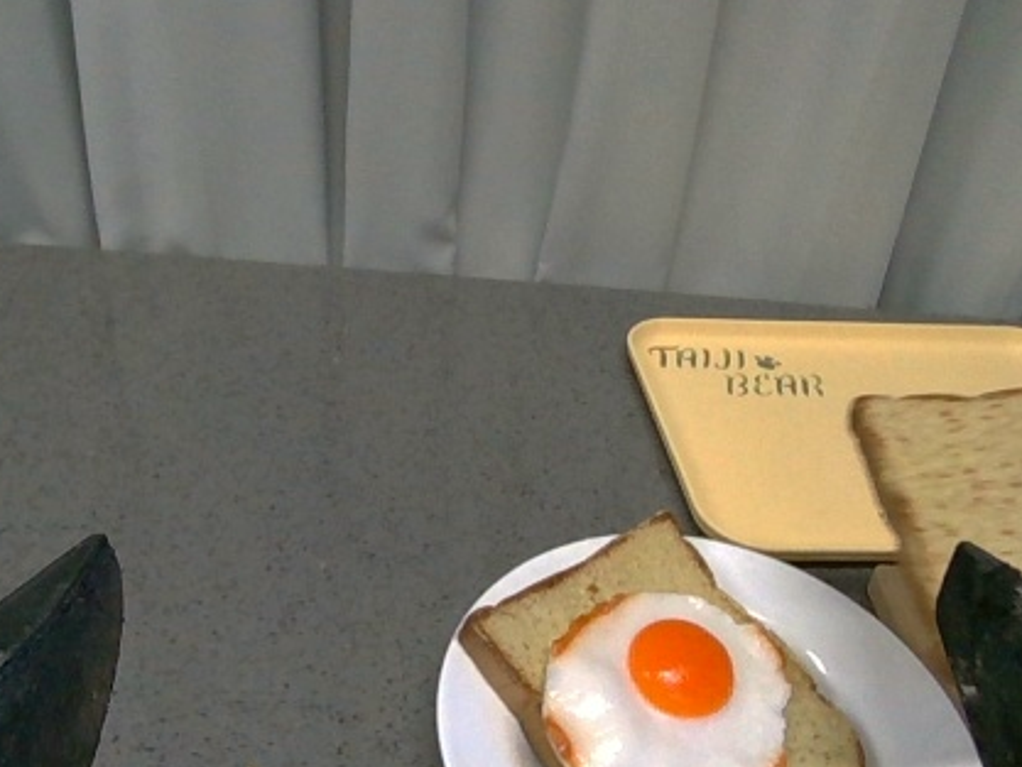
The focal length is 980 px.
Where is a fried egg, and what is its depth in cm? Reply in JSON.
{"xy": [665, 692], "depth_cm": 33.9}
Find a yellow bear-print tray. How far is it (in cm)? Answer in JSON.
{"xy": [746, 398], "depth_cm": 62.1}
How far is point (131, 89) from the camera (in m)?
0.673
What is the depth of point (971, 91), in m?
0.656
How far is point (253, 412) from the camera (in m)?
0.579
